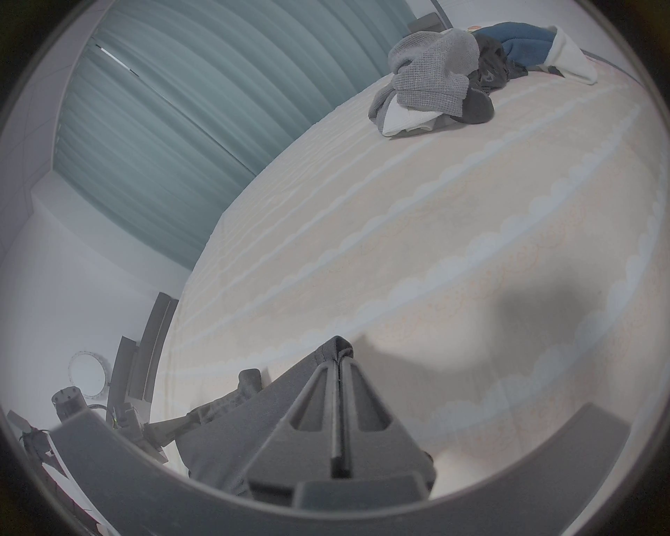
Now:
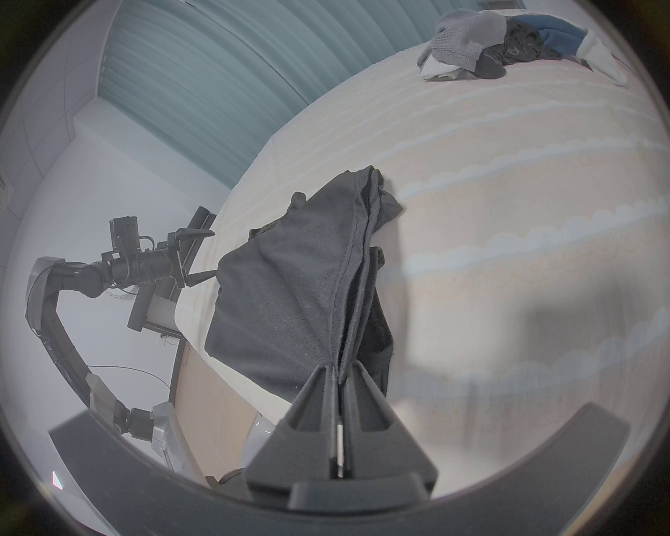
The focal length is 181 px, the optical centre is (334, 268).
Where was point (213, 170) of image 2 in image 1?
[170, 252]
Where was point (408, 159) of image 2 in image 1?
[430, 333]
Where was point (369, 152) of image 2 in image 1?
[345, 293]
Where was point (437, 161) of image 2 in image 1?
[492, 346]
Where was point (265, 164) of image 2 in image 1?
[214, 259]
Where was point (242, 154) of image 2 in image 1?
[196, 234]
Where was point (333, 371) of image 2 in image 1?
on the gripper
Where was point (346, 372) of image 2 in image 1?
on the gripper
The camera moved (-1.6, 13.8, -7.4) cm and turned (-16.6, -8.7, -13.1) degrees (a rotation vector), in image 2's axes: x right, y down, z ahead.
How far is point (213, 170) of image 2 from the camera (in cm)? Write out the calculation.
Match in image 1: (170, 252)
Lens distortion: too large to triangulate
Depth ≈ 190.5 cm
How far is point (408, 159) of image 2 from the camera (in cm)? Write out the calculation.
Match in image 1: (430, 333)
Lens distortion: too large to triangulate
Depth ≈ 16.5 cm
